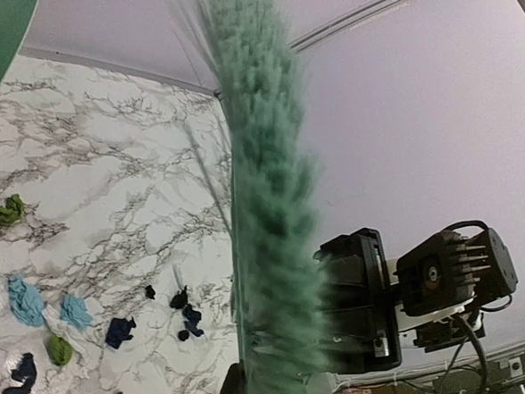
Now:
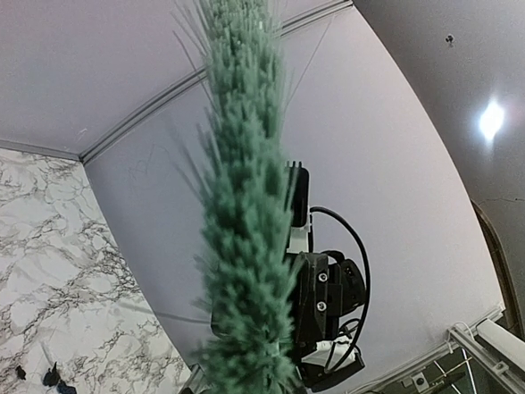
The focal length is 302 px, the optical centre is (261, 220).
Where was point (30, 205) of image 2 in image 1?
[170, 132]
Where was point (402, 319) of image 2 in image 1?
[514, 297]
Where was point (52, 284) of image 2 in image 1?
[189, 210]
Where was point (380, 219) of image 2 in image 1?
[512, 189]
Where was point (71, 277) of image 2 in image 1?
[207, 205]
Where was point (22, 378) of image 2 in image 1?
[151, 297]
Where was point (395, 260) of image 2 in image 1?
[520, 234]
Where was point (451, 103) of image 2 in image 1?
out of view
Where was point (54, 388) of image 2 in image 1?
[180, 311]
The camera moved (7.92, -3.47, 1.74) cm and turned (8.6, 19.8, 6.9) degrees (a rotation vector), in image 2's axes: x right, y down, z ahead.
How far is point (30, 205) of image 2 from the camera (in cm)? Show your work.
In image 1: (170, 132)
Lens distortion: too large to triangulate
Depth by eye ≈ 52.5 cm
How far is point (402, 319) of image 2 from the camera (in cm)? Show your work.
In image 1: (514, 297)
Lens distortion: too large to triangulate
Depth by eye ≈ 74.6 cm
